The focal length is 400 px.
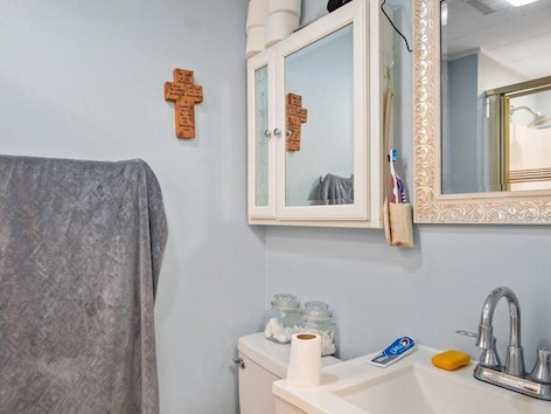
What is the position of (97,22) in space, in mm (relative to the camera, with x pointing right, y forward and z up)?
(-592, 1333, 609)

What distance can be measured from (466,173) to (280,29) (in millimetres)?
825

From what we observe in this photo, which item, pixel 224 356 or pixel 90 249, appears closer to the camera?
pixel 90 249

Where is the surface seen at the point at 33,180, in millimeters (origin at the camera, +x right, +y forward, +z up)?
(-728, 1175, 79)

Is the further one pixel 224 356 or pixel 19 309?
pixel 224 356

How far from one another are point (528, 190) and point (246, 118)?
103 centimetres

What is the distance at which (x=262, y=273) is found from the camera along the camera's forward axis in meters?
1.68

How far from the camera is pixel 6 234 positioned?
1122mm

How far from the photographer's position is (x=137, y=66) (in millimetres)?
1403

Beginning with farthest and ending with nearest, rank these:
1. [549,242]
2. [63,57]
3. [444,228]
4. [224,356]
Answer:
[224,356], [63,57], [444,228], [549,242]

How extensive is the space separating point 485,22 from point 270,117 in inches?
27.6

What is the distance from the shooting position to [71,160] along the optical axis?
4.10 feet

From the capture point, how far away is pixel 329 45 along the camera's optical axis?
129 cm

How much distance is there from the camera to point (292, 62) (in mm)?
1412

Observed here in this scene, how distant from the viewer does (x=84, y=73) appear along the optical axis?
1.31m

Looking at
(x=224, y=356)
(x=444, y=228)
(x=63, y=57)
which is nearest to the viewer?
(x=444, y=228)

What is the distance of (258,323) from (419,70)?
43.3 inches

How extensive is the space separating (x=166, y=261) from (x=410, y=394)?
2.93 ft

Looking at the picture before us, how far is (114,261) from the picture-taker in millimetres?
1278

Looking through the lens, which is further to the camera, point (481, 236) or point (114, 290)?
point (114, 290)

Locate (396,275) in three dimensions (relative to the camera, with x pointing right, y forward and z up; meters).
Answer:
(0.35, 1.19, -0.20)

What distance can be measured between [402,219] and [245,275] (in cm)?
75

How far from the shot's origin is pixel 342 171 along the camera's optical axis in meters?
1.24
